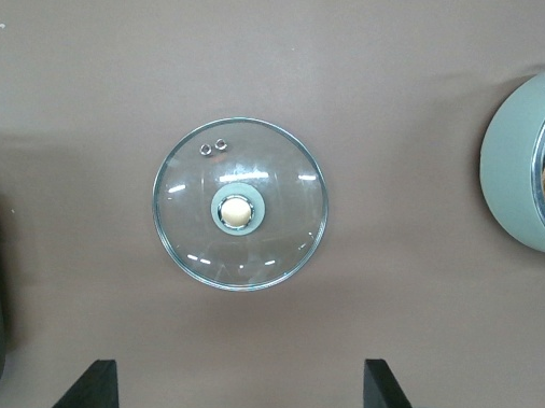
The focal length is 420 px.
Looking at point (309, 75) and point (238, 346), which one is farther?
point (238, 346)

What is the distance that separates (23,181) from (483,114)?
0.633 m

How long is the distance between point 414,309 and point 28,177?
572 millimetres

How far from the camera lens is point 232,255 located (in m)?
0.584

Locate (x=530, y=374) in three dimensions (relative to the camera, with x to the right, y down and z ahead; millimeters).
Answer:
(382, 252, 612)

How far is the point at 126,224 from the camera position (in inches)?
22.75

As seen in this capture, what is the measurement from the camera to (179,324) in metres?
0.597

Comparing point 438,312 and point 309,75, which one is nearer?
point 309,75

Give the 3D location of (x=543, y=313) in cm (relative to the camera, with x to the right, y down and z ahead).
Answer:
(39.2, 15.9, 60.0)

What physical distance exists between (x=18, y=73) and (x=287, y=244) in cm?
42.6

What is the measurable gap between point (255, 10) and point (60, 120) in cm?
29.8

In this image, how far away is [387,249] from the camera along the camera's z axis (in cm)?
58.6

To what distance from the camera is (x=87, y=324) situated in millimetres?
596

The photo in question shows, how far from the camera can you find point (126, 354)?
23.73 inches

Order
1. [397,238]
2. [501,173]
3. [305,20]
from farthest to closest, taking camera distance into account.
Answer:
[397,238], [305,20], [501,173]

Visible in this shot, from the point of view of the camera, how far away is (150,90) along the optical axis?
0.555 meters

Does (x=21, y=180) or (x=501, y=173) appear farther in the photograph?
(x=21, y=180)

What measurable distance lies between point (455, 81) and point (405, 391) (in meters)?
0.448

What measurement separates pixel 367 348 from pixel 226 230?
0.896 ft

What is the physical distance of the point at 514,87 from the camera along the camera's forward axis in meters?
0.558

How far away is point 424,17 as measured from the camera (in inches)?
21.48

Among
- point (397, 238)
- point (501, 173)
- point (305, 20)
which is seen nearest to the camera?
point (501, 173)

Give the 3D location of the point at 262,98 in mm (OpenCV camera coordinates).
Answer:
(-14, -140, 557)
